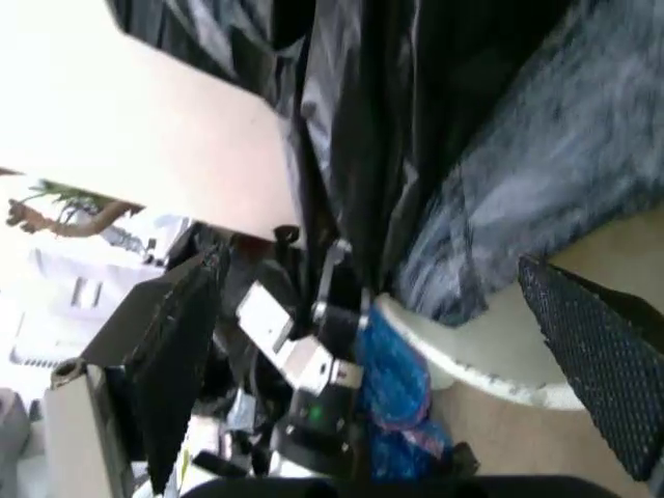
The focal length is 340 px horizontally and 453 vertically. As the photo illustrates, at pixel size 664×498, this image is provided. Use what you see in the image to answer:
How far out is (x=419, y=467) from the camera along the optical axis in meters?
0.71

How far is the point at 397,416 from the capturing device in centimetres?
69.8

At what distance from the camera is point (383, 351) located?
2.310ft

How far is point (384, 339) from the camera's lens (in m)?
0.69

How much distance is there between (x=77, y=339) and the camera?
1088 mm

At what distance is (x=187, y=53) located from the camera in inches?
12.96

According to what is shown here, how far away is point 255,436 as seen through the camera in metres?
0.69
